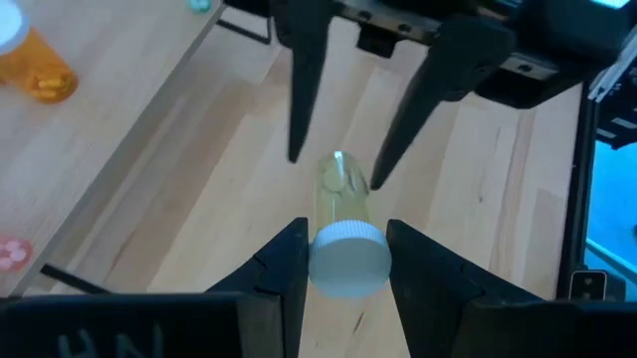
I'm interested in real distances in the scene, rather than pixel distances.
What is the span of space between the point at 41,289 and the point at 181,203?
0.170m

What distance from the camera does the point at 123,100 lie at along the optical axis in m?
0.278

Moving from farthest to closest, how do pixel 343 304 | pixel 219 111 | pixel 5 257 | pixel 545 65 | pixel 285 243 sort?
pixel 219 111 → pixel 343 304 → pixel 5 257 → pixel 545 65 → pixel 285 243

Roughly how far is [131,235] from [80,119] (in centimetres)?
16.3

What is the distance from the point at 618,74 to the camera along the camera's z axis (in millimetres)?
516

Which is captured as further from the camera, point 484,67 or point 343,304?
point 343,304

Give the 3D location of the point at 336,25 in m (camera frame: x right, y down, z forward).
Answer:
(0.025, -0.254, 0.517)

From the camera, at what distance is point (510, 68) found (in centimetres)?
15.9

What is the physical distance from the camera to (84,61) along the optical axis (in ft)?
0.934

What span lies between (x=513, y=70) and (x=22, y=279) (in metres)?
0.337

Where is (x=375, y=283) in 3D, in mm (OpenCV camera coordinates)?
(17, 31, 99)

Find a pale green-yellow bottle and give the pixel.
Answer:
(341, 215)

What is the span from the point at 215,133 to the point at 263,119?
0.067 m

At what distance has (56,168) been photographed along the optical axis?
0.253 meters

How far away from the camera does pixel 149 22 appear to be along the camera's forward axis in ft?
0.997

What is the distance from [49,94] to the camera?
0.858 feet

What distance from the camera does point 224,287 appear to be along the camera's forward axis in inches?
2.47

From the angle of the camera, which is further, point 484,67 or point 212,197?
point 212,197
